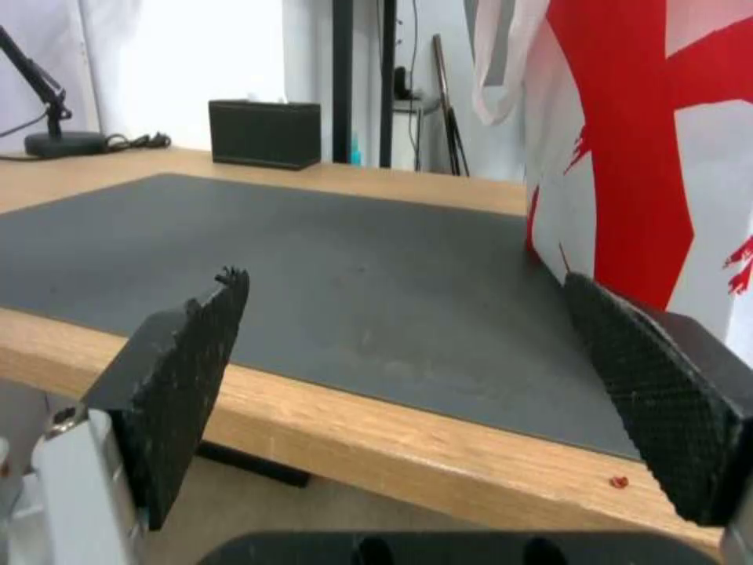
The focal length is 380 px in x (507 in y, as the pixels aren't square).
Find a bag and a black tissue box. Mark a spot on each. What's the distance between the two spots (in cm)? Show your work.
Bag: pixel (639, 95), depth ≈ 20.8 cm
Black tissue box: pixel (257, 134), depth ≈ 77.9 cm
Difference in the image plane ≈ 41.9 cm
Depth difference = 77.9 - 20.8 = 57.1 cm
Straight-line distance = √(difference in the image plane² + depth difference²) = √(41.9² + 57.1²) = 70.8 cm
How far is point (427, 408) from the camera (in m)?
0.25
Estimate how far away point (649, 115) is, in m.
0.20
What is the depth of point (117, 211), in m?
0.52
